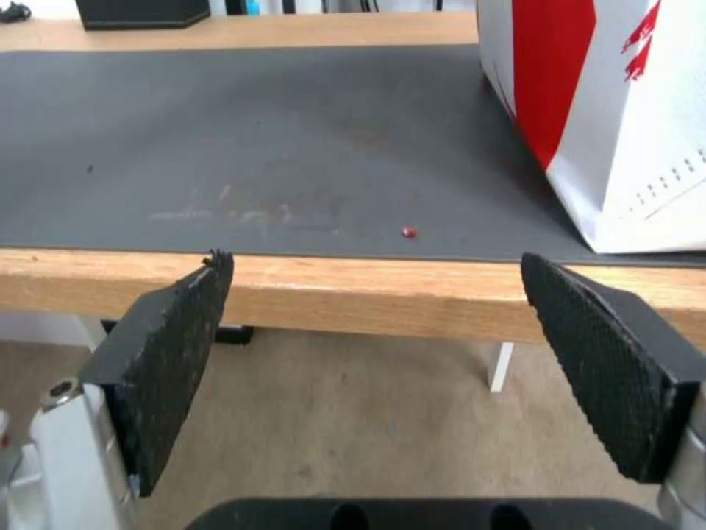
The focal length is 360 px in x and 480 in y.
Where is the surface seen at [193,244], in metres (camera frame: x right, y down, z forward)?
(-0.105, -0.010, 0.234)

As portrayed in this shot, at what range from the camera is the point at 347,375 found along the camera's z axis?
3.781 feet

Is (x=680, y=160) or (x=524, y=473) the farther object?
(x=524, y=473)

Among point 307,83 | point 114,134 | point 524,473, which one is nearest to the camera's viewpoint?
point 114,134

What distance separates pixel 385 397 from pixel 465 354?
0.300 m

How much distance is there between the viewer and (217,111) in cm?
37.6

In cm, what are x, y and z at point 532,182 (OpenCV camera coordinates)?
(13.8, -4.8, 27.5)

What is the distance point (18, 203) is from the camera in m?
0.267

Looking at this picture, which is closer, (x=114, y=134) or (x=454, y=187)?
(x=454, y=187)

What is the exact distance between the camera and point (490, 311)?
217 millimetres

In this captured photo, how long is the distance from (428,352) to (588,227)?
101.7 centimetres

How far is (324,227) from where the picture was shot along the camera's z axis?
0.242 metres

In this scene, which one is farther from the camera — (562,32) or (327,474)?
(327,474)

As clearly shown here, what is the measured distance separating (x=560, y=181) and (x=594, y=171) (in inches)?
1.03

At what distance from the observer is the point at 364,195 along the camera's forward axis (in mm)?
264

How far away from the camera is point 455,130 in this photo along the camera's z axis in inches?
13.06

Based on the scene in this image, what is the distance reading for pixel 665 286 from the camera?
208mm

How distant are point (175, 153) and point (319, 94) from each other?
16.2 centimetres

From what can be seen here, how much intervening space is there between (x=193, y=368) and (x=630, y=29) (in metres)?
0.216

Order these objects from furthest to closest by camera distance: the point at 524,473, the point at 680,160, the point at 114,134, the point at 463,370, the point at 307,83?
1. the point at 463,370
2. the point at 524,473
3. the point at 307,83
4. the point at 114,134
5. the point at 680,160

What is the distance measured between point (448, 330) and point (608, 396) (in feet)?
0.462

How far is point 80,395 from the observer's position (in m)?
0.071

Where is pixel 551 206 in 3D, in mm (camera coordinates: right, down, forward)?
(142, -32, 256)
